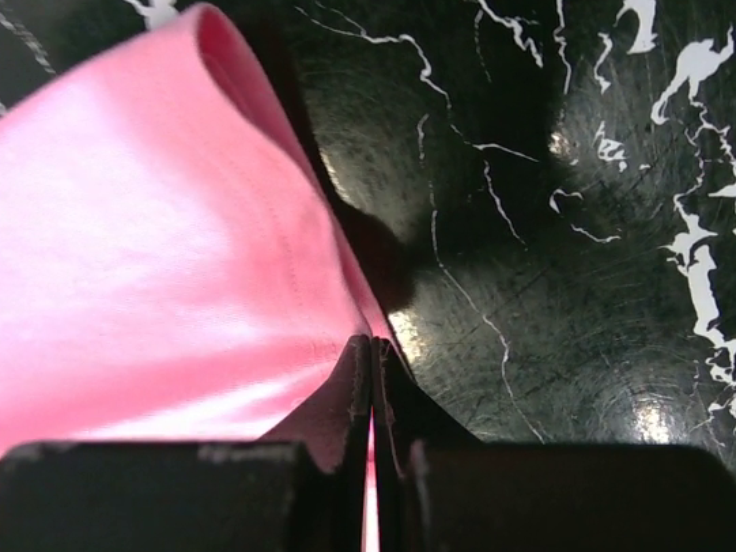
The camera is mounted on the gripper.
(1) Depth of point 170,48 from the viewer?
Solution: Estimated at 13 cm.
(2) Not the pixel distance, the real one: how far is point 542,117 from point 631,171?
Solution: Roughly 3 cm in a straight line.
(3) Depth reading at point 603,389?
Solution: Roughly 17 cm from the viewpoint.
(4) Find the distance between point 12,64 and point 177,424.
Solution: approx 13 cm
